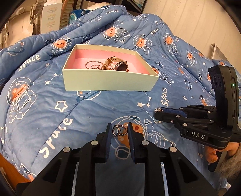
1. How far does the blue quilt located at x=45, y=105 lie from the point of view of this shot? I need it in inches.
around 4.6 inches
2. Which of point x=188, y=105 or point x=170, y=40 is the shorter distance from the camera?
point x=188, y=105
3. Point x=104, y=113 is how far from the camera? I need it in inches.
around 5.9 inches
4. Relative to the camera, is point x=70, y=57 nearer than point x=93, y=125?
nope
